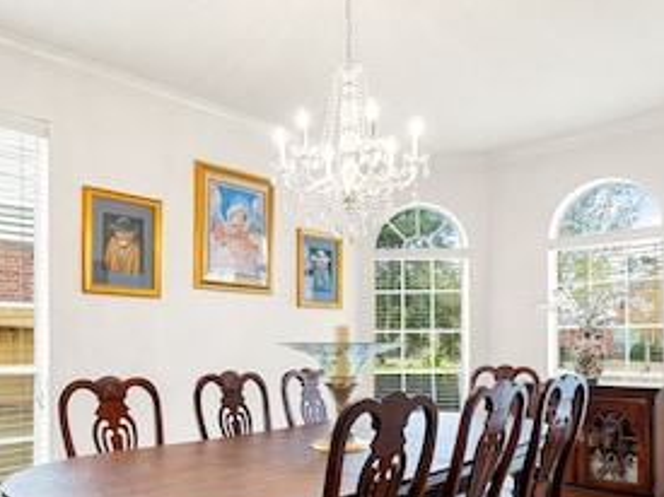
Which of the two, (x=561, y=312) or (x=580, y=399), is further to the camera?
(x=561, y=312)

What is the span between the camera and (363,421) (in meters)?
3.24

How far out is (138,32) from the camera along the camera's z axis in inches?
139

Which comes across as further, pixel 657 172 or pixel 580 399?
pixel 657 172

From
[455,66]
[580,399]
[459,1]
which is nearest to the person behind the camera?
[580,399]

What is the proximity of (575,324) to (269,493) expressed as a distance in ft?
13.0

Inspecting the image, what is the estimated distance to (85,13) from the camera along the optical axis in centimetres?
333

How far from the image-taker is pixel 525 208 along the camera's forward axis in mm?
5489

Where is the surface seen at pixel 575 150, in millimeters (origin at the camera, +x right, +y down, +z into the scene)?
(1824, -690, 5278)

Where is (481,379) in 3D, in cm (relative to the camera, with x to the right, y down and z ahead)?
(116, 105, 516)

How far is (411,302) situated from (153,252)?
2.45 meters

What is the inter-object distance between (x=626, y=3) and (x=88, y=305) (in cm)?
310

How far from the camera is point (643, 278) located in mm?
4889

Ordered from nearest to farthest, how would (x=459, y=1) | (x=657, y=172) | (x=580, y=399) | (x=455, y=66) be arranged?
(x=580, y=399) → (x=459, y=1) → (x=455, y=66) → (x=657, y=172)

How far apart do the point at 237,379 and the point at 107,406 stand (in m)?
0.68

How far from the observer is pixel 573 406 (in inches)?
103

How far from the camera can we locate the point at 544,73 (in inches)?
162

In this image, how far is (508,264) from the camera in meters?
5.51

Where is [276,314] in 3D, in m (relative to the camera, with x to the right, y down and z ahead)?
(-0.42, 0.51, 4.87)

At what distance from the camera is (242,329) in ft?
15.0

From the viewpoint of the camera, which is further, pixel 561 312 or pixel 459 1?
pixel 561 312

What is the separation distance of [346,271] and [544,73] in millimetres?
2168

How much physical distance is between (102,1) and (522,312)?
374 centimetres
